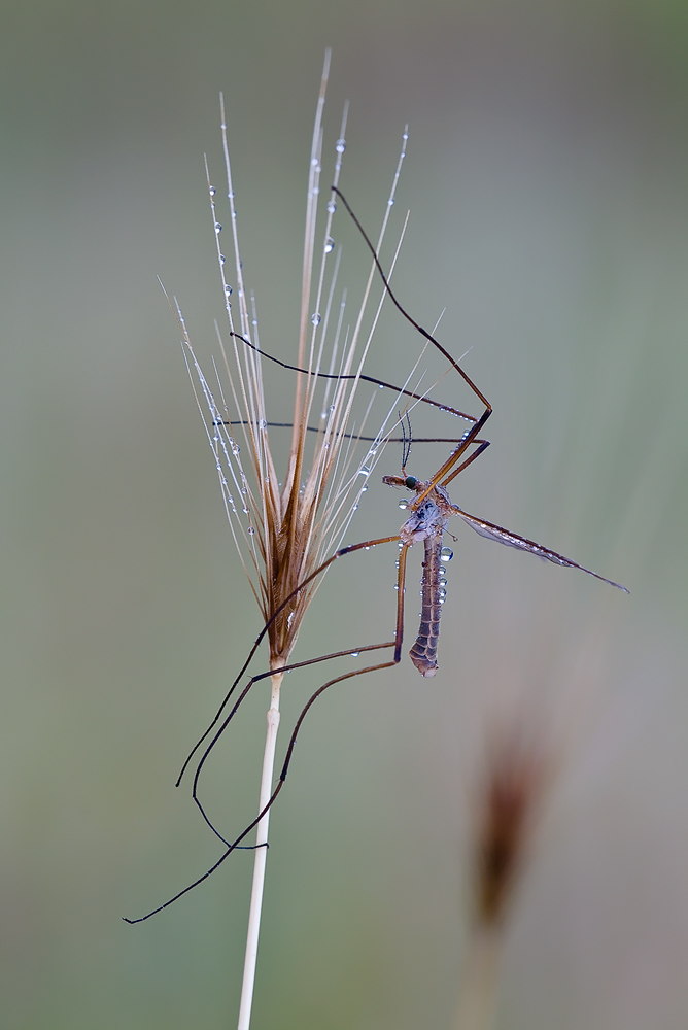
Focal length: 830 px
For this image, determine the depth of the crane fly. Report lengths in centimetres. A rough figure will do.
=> 8
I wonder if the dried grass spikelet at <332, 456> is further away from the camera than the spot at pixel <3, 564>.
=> No
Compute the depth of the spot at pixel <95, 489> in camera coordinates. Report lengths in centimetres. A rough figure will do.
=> 11
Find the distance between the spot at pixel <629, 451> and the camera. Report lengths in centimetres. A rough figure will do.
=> 11
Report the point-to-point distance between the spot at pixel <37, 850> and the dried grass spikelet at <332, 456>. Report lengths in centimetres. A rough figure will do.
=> 7
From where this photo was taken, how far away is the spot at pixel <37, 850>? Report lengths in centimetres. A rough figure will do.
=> 10
